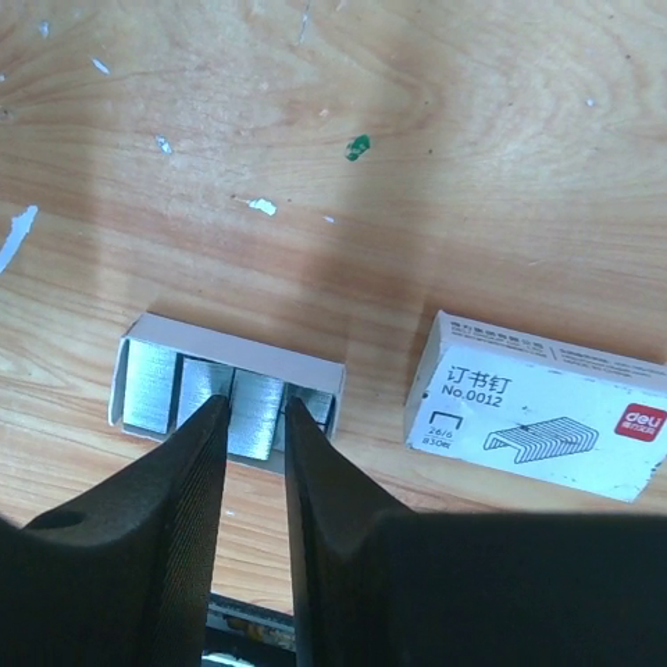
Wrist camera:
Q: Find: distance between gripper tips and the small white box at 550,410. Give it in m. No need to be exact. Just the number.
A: 0.07
